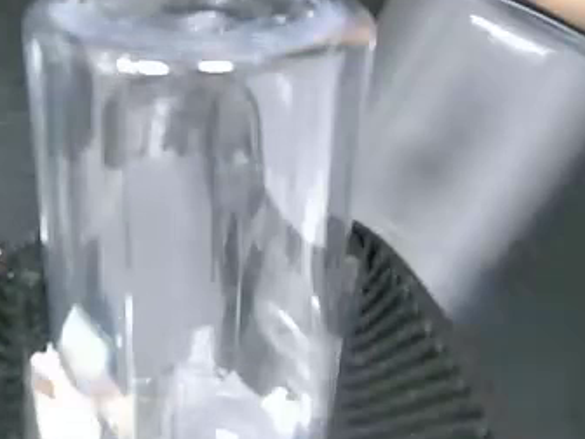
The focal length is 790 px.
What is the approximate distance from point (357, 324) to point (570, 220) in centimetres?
12.2

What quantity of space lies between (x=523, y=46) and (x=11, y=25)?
0.387 ft

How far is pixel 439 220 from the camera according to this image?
20.8 cm

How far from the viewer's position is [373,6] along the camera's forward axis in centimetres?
17.8

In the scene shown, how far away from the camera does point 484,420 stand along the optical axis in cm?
9.4

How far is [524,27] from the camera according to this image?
0.607 ft

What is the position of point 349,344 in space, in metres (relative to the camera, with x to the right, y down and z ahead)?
(0.007, 0.016, 0.107)

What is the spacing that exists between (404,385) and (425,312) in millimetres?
14

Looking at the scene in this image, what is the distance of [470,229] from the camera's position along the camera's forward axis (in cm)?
21.0

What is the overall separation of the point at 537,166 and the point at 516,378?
6.7 cm

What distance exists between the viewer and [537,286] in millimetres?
222

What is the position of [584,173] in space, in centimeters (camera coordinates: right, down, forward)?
(7.3, -1.2, 20.7)

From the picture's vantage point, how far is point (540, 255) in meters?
0.217

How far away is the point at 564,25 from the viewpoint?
186 mm

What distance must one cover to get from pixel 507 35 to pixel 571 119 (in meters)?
0.029

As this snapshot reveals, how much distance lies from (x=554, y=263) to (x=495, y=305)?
0.019 metres

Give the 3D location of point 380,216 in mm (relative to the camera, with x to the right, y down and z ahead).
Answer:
(22, -1, 205)

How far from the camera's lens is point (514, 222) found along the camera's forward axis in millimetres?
211
